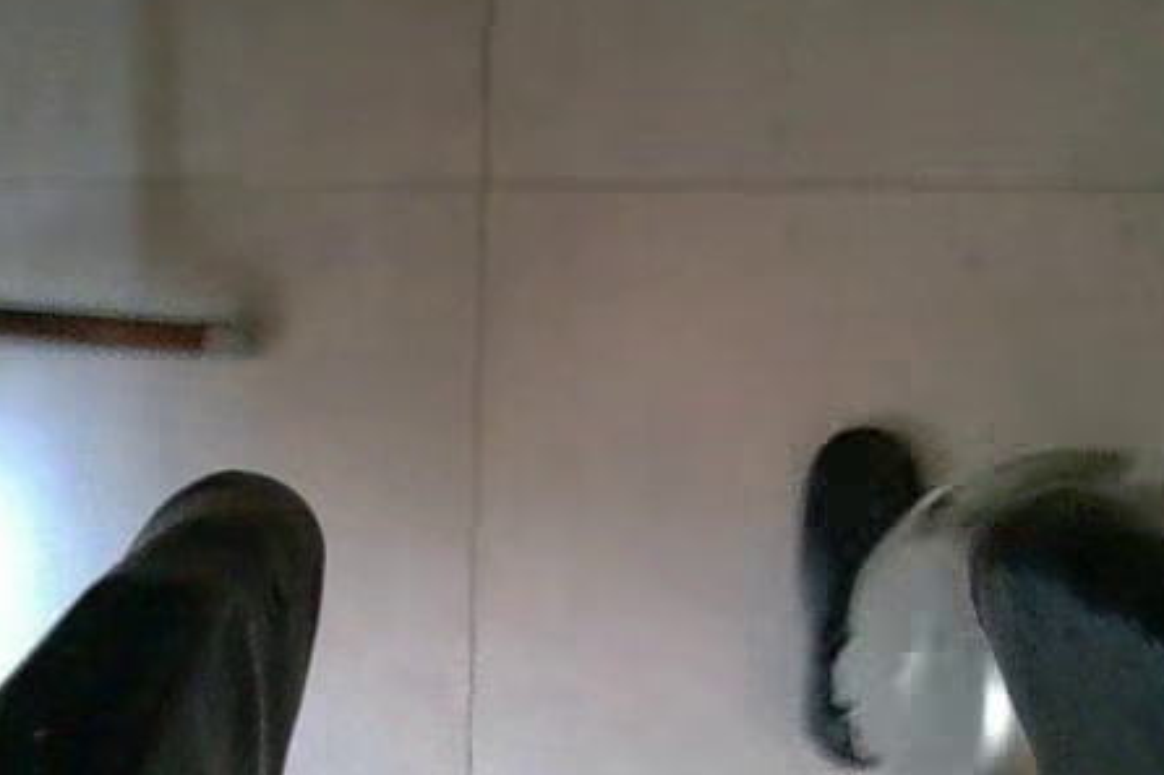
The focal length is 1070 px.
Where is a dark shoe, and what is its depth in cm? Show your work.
Position in the image: (865, 486)
Opposite edges: (816, 739), (876, 429)
Size in pixels = sqrt((876 - 816)^2 + (739 - 429)^2) = 316 px
Actual size: about 19.1 cm
Depth = focal length * actual size / size in pixels = 1070 * 19.1 / 316 = 64.7 cm
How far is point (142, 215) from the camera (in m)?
0.666
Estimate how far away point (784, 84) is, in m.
0.608
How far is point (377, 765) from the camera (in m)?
0.697
